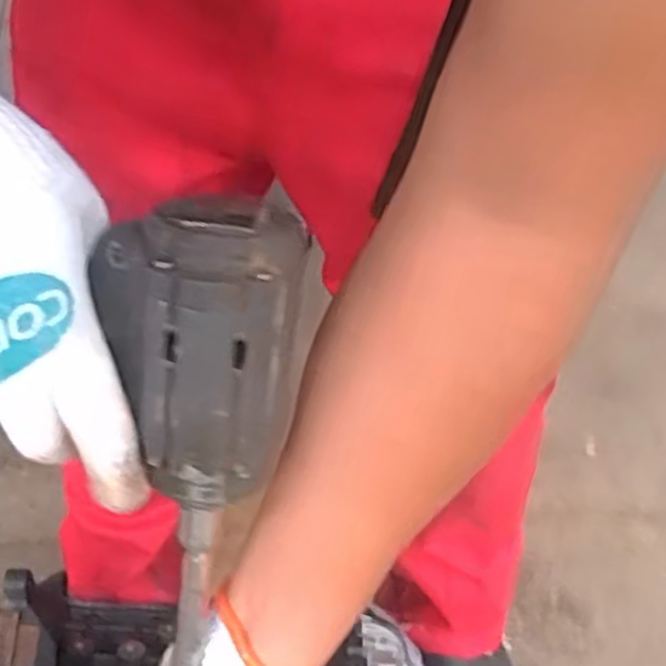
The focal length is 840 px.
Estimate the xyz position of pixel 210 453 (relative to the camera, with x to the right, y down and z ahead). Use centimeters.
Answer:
(-4.7, 4.6, 31.0)

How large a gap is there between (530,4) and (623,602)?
0.93 meters

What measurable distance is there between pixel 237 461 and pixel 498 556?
0.56 metres

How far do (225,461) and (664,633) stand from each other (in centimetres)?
89.1

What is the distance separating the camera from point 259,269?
294 millimetres

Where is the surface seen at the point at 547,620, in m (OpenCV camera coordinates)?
(0.257, 0.355, 1.026)

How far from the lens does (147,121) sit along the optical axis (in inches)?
21.94

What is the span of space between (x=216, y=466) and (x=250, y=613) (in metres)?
0.11

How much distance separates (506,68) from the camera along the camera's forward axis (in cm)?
29.2

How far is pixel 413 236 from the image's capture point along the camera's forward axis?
1.072ft

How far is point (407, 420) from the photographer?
0.33 m

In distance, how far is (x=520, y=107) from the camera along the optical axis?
0.29m

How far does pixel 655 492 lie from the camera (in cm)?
117.7

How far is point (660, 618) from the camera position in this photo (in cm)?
104.3

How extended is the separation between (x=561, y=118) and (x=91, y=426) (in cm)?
18.8

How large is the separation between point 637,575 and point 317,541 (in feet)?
2.79

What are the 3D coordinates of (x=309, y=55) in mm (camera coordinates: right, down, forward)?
(-19, -160, 539)

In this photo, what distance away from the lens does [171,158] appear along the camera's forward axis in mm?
574
